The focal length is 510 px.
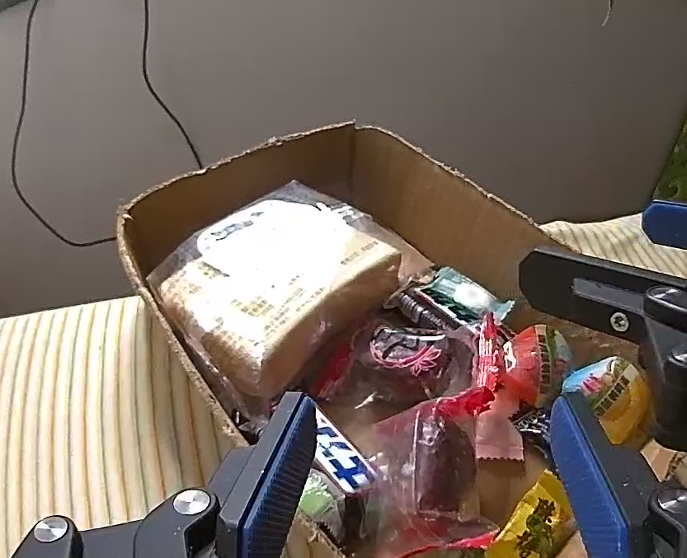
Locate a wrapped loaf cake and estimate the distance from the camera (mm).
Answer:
[279,293], 229 mm

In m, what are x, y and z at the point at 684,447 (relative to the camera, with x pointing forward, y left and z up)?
(0.074, -0.062, -0.032)

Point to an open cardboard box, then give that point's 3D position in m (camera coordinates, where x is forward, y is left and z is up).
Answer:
(436, 199), at (0.291, -0.054, 0.047)

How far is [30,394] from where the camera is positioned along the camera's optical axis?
9.09 inches

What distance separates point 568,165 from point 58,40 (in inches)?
27.90

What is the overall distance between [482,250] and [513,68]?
415 mm

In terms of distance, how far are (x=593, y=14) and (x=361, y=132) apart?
45.4 cm

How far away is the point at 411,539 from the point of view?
0.518ft

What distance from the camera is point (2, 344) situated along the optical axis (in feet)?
0.827

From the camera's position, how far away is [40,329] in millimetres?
263

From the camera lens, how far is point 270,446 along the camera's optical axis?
0.100 metres

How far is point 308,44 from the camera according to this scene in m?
0.507

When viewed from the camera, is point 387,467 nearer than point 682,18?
Yes

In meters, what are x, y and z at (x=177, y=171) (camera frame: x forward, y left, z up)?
(0.568, 0.198, 0.124)

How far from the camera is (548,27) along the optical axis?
543 millimetres

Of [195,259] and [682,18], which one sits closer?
[195,259]

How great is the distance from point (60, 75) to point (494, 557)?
1.819 ft

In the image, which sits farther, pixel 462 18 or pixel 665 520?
pixel 462 18

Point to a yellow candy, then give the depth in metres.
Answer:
(531, 528), 0.174 metres

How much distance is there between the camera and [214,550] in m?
0.074
